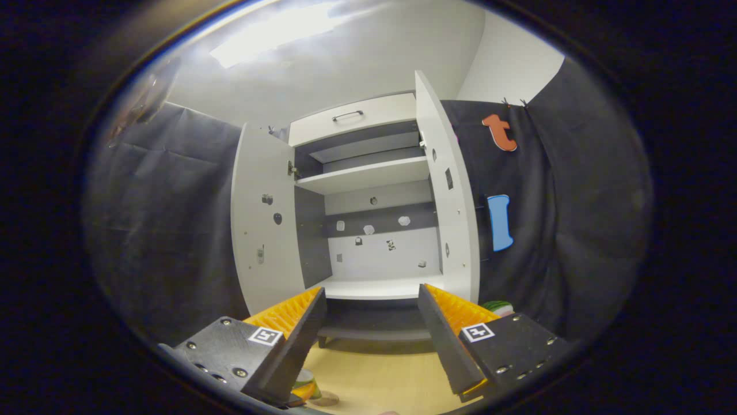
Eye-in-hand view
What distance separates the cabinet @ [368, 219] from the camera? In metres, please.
About 0.82 metres
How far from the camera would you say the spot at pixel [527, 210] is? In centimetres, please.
About 70 centimetres
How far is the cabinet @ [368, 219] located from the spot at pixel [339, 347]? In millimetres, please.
About 654 millimetres
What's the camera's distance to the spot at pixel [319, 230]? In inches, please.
About 30 inches
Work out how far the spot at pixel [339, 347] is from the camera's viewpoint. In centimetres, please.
About 55 centimetres
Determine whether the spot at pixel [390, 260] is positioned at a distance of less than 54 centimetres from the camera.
No
